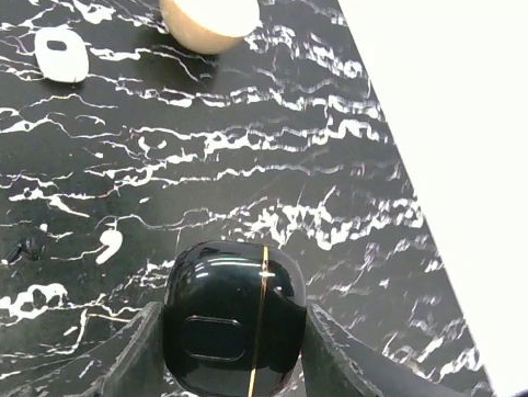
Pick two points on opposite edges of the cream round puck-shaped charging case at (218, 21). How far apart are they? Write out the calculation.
Real size ≈ 10.6 cm
Endpoints: (163, 21), (259, 21)
Apparent size = 259 - 163 = 96 px
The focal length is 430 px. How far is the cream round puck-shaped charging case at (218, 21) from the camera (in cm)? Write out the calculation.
Depth = focal length * real size / apparent size = 430 * 10.6 / 96 = 47.5 cm
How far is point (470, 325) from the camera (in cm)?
58.8
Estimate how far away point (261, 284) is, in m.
0.126
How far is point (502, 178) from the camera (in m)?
0.525
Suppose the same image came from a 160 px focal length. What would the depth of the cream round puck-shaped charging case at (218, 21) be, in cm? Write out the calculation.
Depth = focal length * real size / apparent size = 160 * 10.6 / 96 = 17.7 cm
